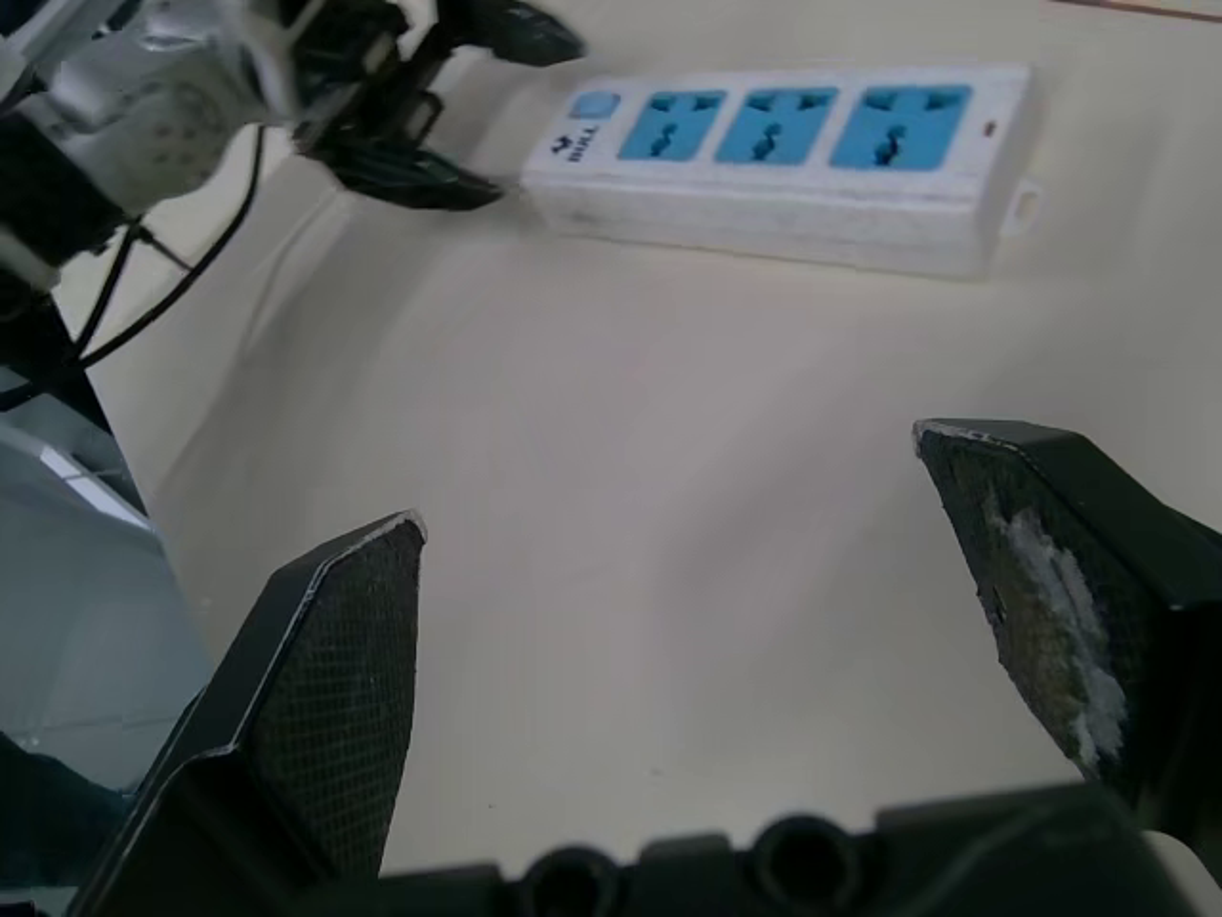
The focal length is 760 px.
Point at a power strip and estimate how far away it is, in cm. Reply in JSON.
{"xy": [888, 170], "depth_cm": 20.7}
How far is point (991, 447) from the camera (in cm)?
8.0
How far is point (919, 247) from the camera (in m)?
0.214
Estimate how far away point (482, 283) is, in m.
0.321
